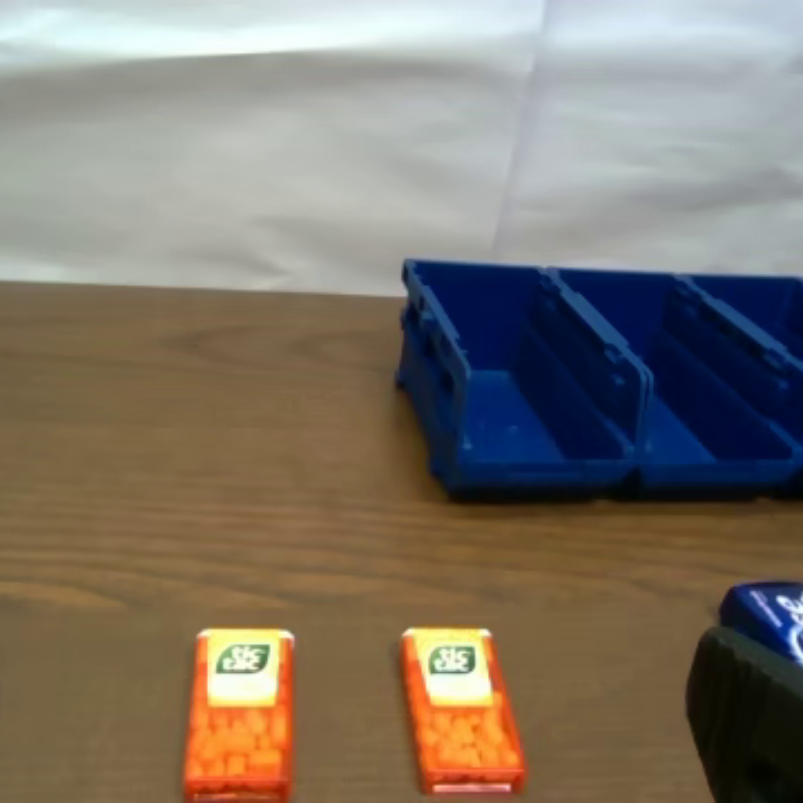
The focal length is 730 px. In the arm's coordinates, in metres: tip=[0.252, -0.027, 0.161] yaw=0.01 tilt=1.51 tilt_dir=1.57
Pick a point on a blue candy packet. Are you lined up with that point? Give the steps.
Blue candy packet: pixel (775, 612)
Going straight down, the gripper lands: below the picture
Offset right in the picture: about 0.199 m
Offset up in the picture: about 0.172 m
Picture right, in the arm's axes = (cos(yaw), sin(yaw)) = (cos(0.01), sin(0.01)) = (1.000, 0.010)
Picture up, in the arm's axes = (-sin(yaw), cos(yaw)) = (-0.010, 1.000)
Move = offset right * picture right + offset up * picture up = 0.199 * (1.000, 0.010) + 0.172 * (-0.010, 1.000) = (0.197, 0.174) m
New position = tip + move = (0.252, -0.027) + (0.197, 0.174) = (0.449, 0.147) m
Length of the move = sqrt(0.197^2 + 0.174^2) = 0.263 m
Lined up (within 0.02 m)? 0.263 >= 0.02, so no
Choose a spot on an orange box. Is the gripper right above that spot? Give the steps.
Orange box: pixel (462, 721)
Going straight down, the gripper lands: below the picture
Offset right in the picture: about 0.059 m
Offset up in the picture: about 0.112 m
Picture right, in the arm's axes = (cos(yaw), sin(yaw)) = (cos(0.01), sin(0.01)) = (1.000, 0.010)
Picture up, in the arm's axes = (-sin(yaw), cos(yaw)) = (-0.010, 1.000)
Move = offset right * picture right + offset up * picture up = 0.059 * (1.000, 0.010) + 0.112 * (-0.010, 1.000) = (0.058, 0.113) m
New position = tip + move = (0.252, -0.027) + (0.058, 0.113) = (0.310, 0.086) m
Length of the move = sqrt(0.058^2 + 0.113^2) = 0.127 m
Lined up (within 0.02 m)? 0.127 >= 0.02, so no
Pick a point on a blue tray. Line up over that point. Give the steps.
Blue tray: pixel (596, 380)
Going straight down, the gripper lands: below the picture
Offset right in the picture: about 0.144 m
Offset up in the picture: about 0.304 m
Picture right, in the arm's axes = (cos(yaw), sin(yaw)) = (cos(0.01), sin(0.01)) = (1.000, 0.010)
Picture up, in the arm's axes = (-sin(yaw), cos(yaw)) = (-0.010, 1.000)
Move = offset right * picture right + offset up * picture up = 0.144 * (1.000, 0.010) + 0.304 * (-0.010, 1.000) = (0.141, 0.305) m
New position = tip + move = (0.252, -0.027) + (0.141, 0.305) = (0.393, 0.278) m
Length of the move = sqrt(0.141^2 + 0.305^2) = 0.336 m
Lined up already (within 0.02 m)? 0.336 >= 0.02, so no
